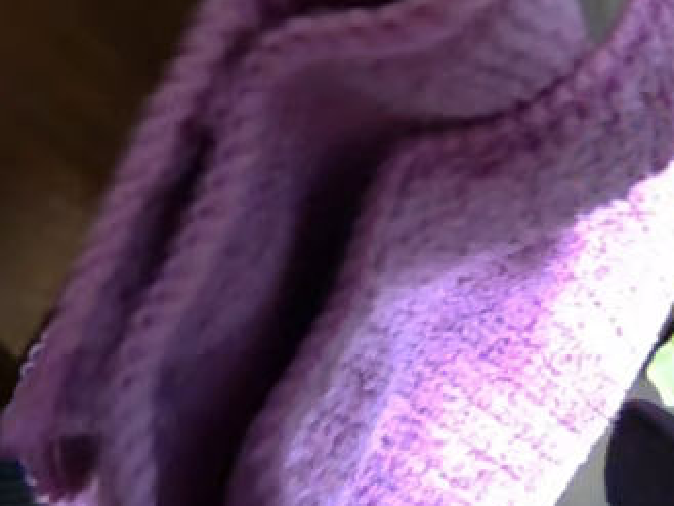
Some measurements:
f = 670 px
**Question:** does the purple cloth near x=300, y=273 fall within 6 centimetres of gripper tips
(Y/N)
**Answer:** Y

